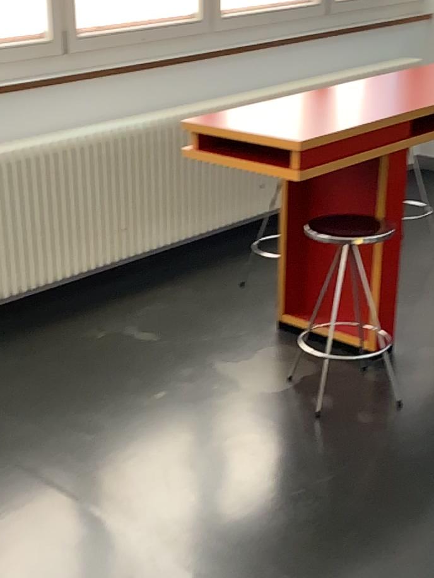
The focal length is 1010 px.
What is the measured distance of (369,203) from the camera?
354cm

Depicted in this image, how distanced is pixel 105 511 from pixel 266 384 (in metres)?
0.95

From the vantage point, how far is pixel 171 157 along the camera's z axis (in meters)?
4.51

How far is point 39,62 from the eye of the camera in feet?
13.5

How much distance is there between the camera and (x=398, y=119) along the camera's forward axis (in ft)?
11.3

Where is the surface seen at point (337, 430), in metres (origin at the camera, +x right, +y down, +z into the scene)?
(0.38, 0.45, 3.19)

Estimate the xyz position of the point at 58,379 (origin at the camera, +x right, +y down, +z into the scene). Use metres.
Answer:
(-0.57, 0.32, 3.55)

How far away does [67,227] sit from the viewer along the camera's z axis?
4.23 meters

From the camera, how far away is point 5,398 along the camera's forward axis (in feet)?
11.2

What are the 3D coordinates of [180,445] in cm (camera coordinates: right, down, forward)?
(-11, 49, 312)

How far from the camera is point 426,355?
3735 mm

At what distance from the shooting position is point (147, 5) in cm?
462

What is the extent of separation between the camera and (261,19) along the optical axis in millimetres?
5043
